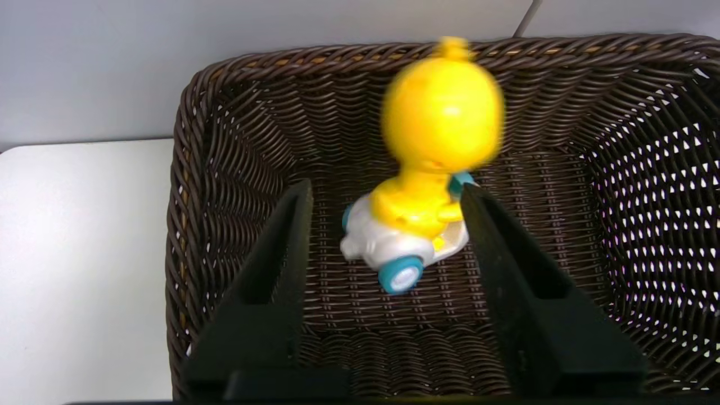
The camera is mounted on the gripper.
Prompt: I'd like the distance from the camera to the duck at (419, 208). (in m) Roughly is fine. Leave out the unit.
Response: 0.20

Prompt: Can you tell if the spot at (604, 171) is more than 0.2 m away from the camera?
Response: Yes

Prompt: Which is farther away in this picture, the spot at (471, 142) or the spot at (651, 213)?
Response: spot at (651, 213)

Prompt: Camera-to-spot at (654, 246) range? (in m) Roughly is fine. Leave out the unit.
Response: 0.23

